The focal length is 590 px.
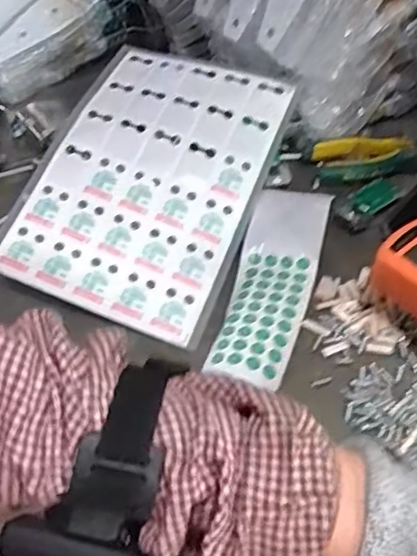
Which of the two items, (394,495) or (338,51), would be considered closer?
(394,495)

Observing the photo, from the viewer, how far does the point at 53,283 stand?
17.66 inches

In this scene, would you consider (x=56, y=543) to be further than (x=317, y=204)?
No

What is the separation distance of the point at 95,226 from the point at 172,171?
0.08 m

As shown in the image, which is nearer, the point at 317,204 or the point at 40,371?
the point at 40,371

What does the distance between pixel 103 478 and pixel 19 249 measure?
25.9 cm

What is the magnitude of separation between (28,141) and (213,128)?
0.19m

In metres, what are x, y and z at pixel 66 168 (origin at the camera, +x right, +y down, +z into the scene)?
(-0.118, -0.091, 0.482)

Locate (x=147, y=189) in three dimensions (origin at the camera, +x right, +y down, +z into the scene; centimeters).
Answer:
(-5.1, -7.3, 48.4)

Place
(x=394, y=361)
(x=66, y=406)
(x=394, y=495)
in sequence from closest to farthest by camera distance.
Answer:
(x=66, y=406), (x=394, y=495), (x=394, y=361)

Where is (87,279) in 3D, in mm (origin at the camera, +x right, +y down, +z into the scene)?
(-94, 1, 452)

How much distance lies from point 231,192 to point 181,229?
0.171 ft

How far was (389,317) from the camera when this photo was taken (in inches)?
17.88

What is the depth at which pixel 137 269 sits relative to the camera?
0.46m

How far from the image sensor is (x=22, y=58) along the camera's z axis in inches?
24.59

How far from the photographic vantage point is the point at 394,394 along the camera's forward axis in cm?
41.5

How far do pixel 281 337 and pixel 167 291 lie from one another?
9.4 cm

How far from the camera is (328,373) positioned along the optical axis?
16.83 inches

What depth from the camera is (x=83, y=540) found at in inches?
10.29

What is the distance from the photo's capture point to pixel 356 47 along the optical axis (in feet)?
1.70

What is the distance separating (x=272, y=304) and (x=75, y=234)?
0.16 metres

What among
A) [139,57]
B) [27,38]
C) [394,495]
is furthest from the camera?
[27,38]

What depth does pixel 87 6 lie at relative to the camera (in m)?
0.62
